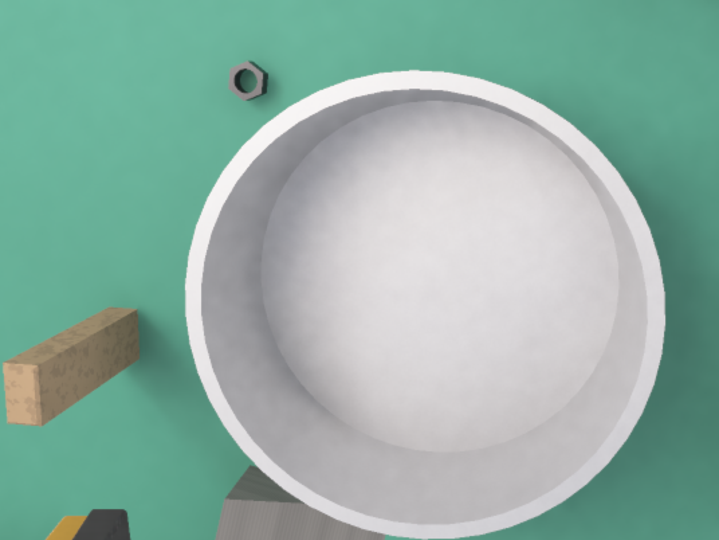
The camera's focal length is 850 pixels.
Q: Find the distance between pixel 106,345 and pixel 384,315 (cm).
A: 8.0
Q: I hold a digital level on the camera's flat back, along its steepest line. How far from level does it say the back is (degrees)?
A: 17
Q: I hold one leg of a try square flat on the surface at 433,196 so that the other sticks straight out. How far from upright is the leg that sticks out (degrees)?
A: 0
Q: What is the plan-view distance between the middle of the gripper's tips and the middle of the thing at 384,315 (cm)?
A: 2.1
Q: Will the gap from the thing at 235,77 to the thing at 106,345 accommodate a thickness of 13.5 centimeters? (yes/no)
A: no
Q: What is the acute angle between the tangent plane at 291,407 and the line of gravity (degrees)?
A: 8
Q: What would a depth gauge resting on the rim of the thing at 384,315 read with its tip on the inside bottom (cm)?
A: 3.7
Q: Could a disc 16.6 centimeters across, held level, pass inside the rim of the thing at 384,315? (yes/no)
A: no
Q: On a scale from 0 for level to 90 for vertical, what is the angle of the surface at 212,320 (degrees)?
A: 89
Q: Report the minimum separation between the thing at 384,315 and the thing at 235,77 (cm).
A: 1.7
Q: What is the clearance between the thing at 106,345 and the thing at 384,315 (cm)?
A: 3.4
